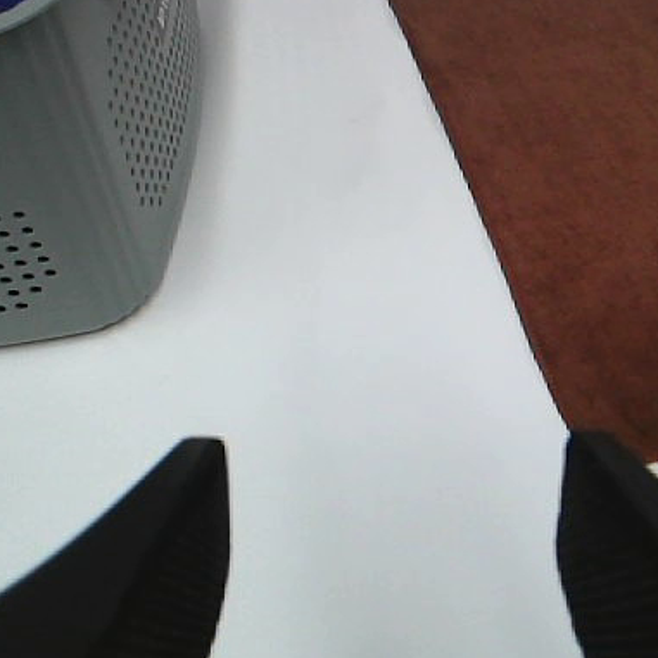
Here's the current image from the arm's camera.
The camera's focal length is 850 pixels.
Which way is the basket near 16,152 from the fingertips, left or right, and how far? Measure in centimeters. Roughly is fine. Format: JSON Use signs: + is right. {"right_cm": -15}
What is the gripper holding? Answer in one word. Nothing
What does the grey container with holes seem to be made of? Plastic
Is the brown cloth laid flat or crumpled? Laid flat
Given the gripper's current pointing direction, how far ahead of the fingertips is the basket near 16,152? Measure in centimeters. Roughly is fine. Format: JSON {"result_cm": 24}
